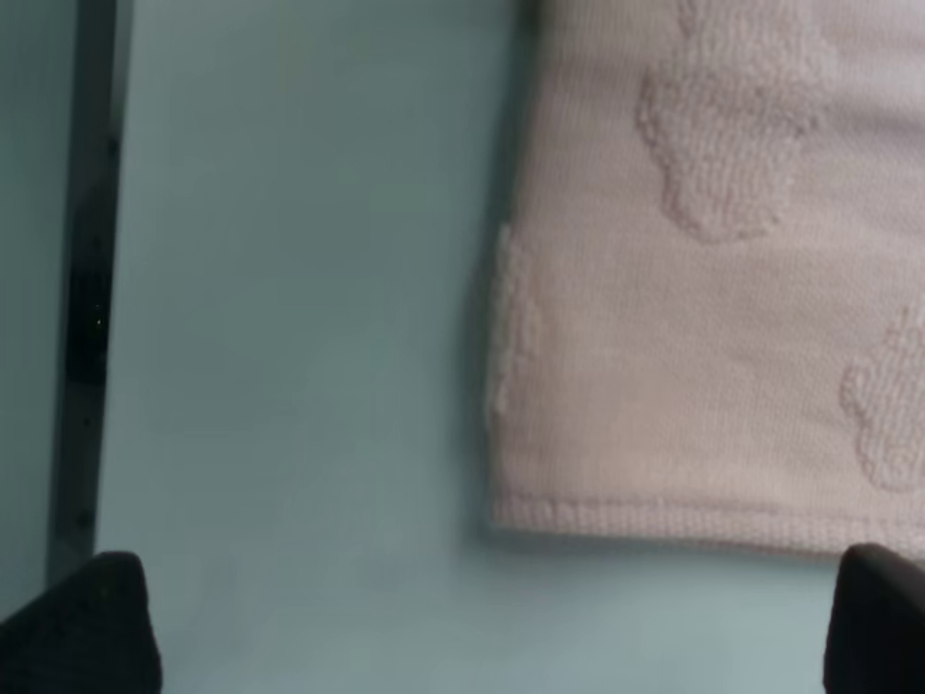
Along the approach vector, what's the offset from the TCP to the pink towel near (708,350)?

4.7 centimetres

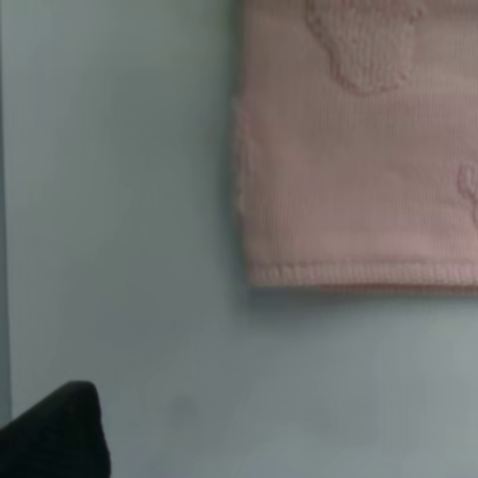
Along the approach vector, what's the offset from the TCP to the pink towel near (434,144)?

7.1 centimetres

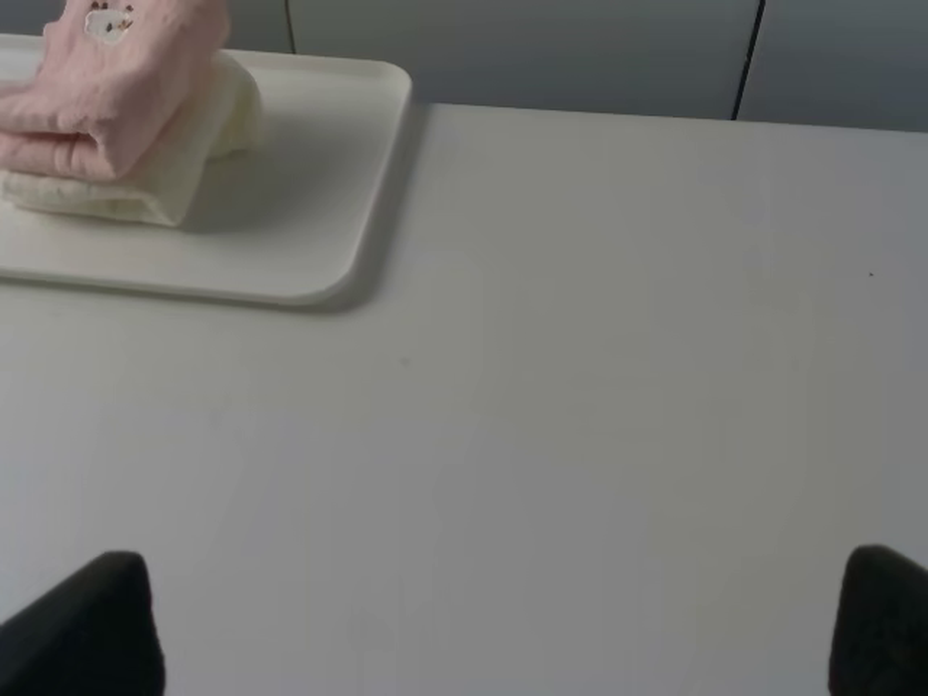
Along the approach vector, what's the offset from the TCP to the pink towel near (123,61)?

39.3 centimetres

